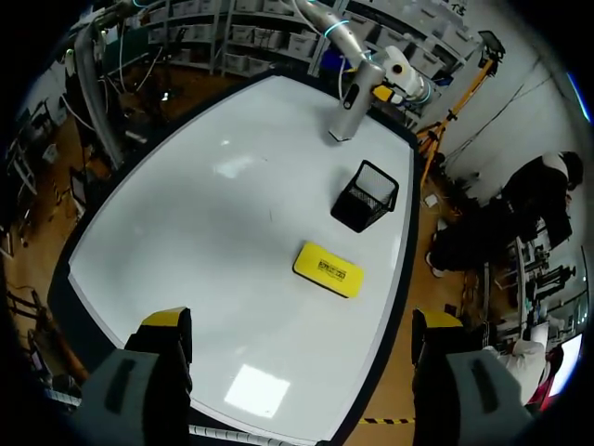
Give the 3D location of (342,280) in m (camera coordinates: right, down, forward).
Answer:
(0.062, 0.081, 0.289)

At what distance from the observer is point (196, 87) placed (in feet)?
5.339

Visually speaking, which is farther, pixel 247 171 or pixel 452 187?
pixel 452 187

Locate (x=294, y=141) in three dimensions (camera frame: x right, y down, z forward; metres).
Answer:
(-0.016, -0.199, 0.425)

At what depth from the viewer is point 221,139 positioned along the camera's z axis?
14.73 inches

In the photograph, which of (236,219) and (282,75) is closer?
(236,219)

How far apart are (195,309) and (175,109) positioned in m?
2.084

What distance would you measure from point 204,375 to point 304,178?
0.391 meters

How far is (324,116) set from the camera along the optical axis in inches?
20.04

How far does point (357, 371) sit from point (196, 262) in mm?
314

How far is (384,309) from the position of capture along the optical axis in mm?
310

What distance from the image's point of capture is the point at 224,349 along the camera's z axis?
0.729ft

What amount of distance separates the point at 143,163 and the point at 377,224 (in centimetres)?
51.7

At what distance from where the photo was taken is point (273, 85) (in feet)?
1.735

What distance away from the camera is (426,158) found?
159.1 cm

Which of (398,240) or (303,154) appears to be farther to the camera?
(303,154)

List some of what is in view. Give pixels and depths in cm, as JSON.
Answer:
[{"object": "eraser", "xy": [329, 268], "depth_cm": 29.3}, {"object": "probe", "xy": [348, 111], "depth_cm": 32.2}]

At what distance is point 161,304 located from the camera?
0.722 feet
